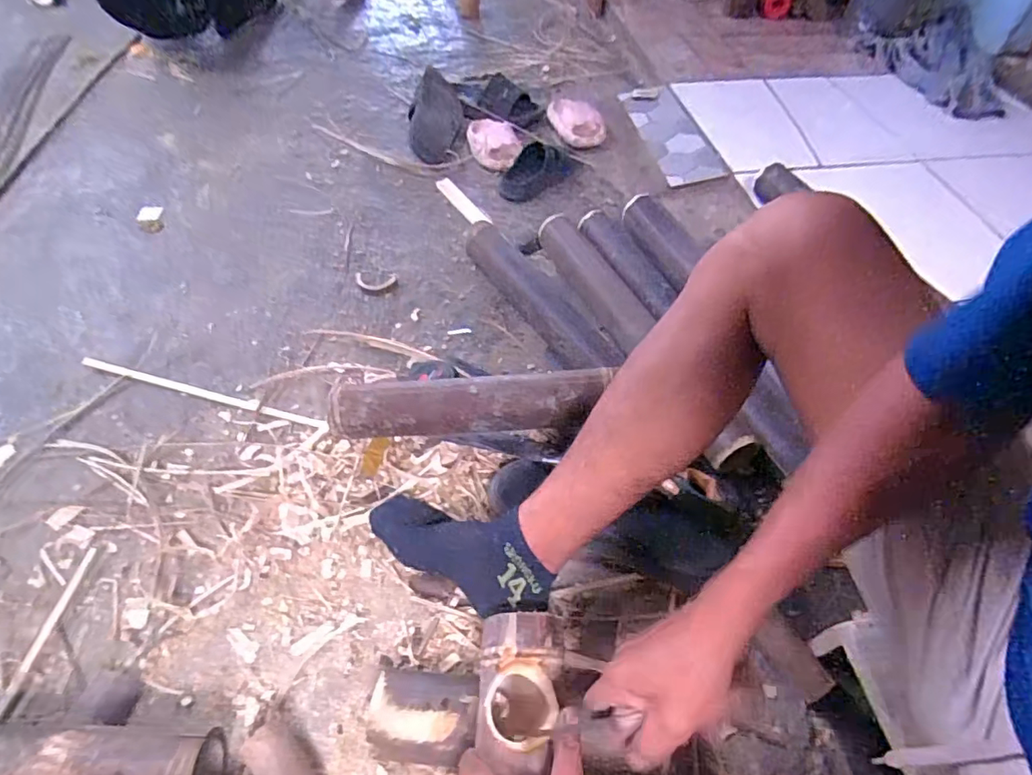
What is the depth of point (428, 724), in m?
0.49
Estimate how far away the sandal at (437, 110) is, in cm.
113.8
